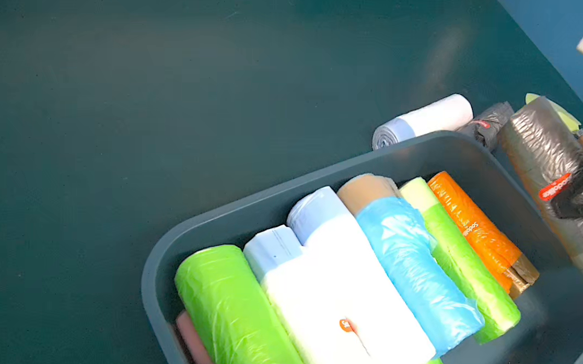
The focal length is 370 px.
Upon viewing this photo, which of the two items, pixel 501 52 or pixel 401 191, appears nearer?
pixel 401 191

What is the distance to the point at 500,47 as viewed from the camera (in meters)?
0.64

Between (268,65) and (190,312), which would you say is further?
(268,65)

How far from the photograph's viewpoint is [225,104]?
441 mm

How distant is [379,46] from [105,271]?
43.9cm

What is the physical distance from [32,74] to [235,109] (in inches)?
6.89

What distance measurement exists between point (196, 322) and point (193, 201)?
0.491ft

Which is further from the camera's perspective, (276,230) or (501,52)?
(501,52)

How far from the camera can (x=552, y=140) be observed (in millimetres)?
268

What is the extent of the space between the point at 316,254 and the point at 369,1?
0.48 meters

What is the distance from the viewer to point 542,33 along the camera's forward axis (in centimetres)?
68.8

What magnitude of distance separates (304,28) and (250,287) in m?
0.40

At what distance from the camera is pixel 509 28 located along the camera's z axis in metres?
0.68

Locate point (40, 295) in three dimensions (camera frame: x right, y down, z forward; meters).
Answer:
(-0.179, 0.080, 0.301)

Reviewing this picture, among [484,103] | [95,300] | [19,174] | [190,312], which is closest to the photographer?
[190,312]

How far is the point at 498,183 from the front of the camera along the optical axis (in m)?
0.36

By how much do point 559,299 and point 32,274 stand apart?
18.11 inches

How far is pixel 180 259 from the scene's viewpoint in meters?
0.27

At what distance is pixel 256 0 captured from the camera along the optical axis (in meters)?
0.55

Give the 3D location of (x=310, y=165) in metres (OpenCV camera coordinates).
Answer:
(0.023, -0.014, 0.412)

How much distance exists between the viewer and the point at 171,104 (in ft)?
1.40

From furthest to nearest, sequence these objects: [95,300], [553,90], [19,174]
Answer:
1. [553,90]
2. [19,174]
3. [95,300]

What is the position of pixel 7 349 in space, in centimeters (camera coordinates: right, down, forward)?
(-18.8, 10.9, 27.7)
